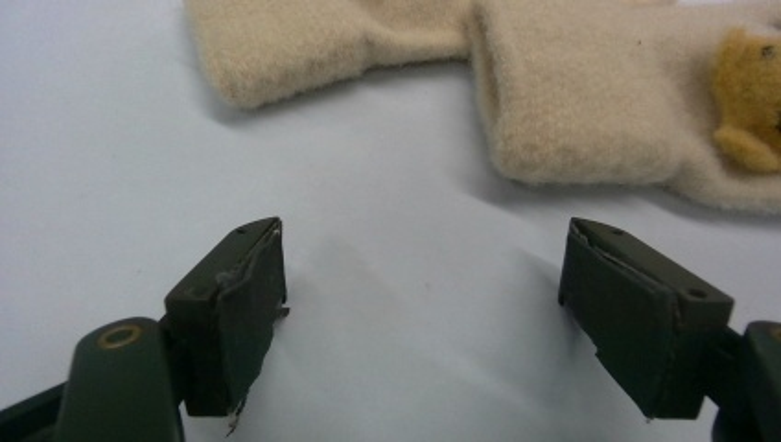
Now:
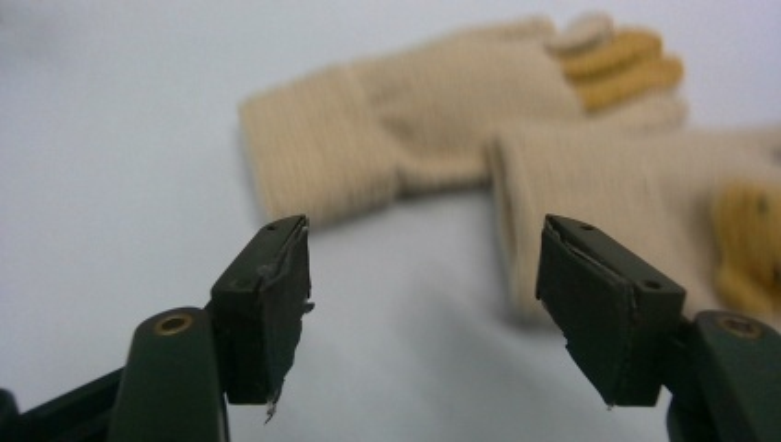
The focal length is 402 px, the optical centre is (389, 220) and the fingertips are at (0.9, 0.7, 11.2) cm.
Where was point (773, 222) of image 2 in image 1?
[779, 65]
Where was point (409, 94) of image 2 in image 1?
out of view
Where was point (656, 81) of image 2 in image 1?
out of view
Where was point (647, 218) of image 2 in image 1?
[642, 73]
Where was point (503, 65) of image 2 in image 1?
out of view
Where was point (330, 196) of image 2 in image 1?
[288, 64]
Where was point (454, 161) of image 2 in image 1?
[428, 29]
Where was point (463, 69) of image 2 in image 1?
out of view
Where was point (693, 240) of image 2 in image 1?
[690, 98]
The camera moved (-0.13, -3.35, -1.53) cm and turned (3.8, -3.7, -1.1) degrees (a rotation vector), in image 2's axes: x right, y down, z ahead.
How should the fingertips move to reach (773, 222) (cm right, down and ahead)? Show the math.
In image 1: (779, 65)
Lens distortion: small
With the camera's turn undone = (779, 65) rotated by (-3.8, 3.7, 1.1) degrees = (825, 94)
Disparity in y = 94 - 222 = -128 px
Pixels from centre = 94 - 220 = -126 px
Depth = (focal length * move down - pixels from centre * move ahead) / disparity = (402 * (-3.35) - (-126) * (-1.53)) / (-128) = (-1346.7 - 192.78) / (-128) = -1539.48 / (-128) = 12.0 cm
Right of the camera = (x - centre x) * depth / focal length = (773 - 389) * 12.0 / 402 = 11.5 cm
Down from the camera = (y - centre y) * depth / focal length = (222 - 220) * 12.0 / 402 = 0.1 cm
From the fingertips = (right, down, depth) - fingertips = (11.5, 0.1, 12.0) - (0.9, 0.7, 11.2) = (10.6, -0.6, 0.8) cm
If I closed now, would that point be between the fingertips? no
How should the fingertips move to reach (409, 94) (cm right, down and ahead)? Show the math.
In image 1: out of view, so can't triangulate
Estimated depth ~ 16.8 cm
Right of the camera = (x - centre x) * depth / focal length = (409 - 389) * 16.8 / 402 = 0.8 cm
Down from the camera = (y - centre y) * depth / focal length = (94 - 220) * 16.8 / 402 = -5.3 cm
From the fingertips = (right, down, depth) - fingertips = (0.8, -5.3, 16.8) - (0.9, 0.7, 11.2) = (-0.1, -6.0, 5.6) cm
If I closed now, would that point be between the fingertips? no
